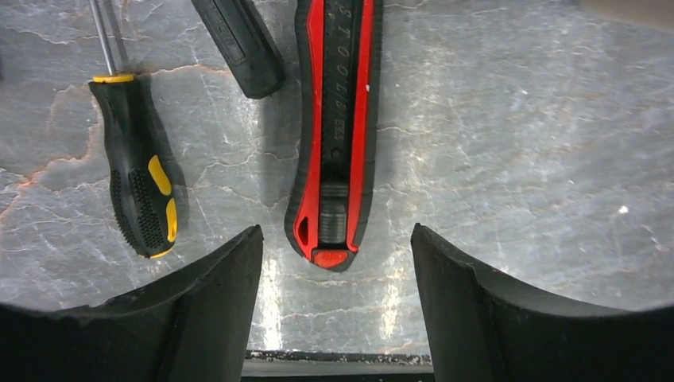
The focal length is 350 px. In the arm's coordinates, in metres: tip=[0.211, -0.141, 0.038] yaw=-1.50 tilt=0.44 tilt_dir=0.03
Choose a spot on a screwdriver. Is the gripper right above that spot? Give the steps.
Screwdriver: pixel (141, 189)
Where the gripper would land: (337, 220)
Gap right in the image: about -0.085 m
Gap up in the image: about 0.018 m
Image right, in the arm's axes = (cos(yaw), sin(yaw)) = (cos(-1.50), sin(-1.50)) = (0.071, -0.997)
Image up, in the arm's axes = (-sin(yaw), cos(yaw)) = (0.997, 0.071)
Move = gap right * image right + gap up * image up = -0.085 * (0.071, -0.997) + 0.018 * (0.997, 0.071) = (0.012, 0.086) m
New position = tip + move = (0.211, -0.141) + (0.012, 0.086) = (0.223, -0.055) m
Length of the move = sqrt(0.012^2 + 0.086^2) = 0.087 m
Lined up (within 0.02 m)? 0.087 >= 0.02, so no
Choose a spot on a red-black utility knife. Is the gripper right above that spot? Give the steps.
Red-black utility knife: pixel (338, 24)
Where the gripper would land: (337, 220)
Gap right in the image: about 0.000 m
Gap up in the image: about 0.082 m
Image right, in the arm's axes = (cos(yaw), sin(yaw)) = (cos(-1.50), sin(-1.50)) = (0.071, -0.997)
Image up, in the arm's axes = (-sin(yaw), cos(yaw)) = (0.997, 0.071)
Move = gap right * image right + gap up * image up = 0.000 * (0.071, -0.997) + 0.082 * (0.997, 0.071) = (0.082, 0.006) m
New position = tip + move = (0.211, -0.141) + (0.082, 0.006) = (0.293, -0.135) m
Length of the move = sqrt(0.082^2 + 0.006^2) = 0.082 m
Lined up (within 0.02 m)? 0.082 >= 0.02, so no
